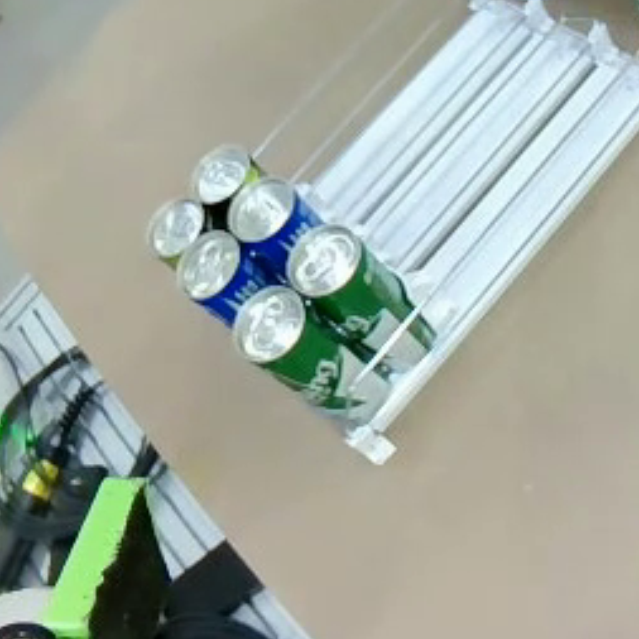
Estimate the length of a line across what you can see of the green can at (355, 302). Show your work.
Actual size ≈ 5.4 cm
Endpoints: (333, 325), (387, 271)
Apparent size = √((387 - 333)² + (325 - 271)²) = 76 px
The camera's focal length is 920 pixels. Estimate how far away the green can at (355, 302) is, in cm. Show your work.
Distance = focal length · actual size / apparent size = 920 · 5.4 / 76 = 65.4 cm
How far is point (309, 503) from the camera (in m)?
0.721
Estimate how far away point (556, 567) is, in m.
0.587
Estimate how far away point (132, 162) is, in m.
1.063
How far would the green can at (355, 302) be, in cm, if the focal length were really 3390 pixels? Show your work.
Distance = focal length · actual size / apparent size = 3390 · 5.4 / 76 = 240.9 cm
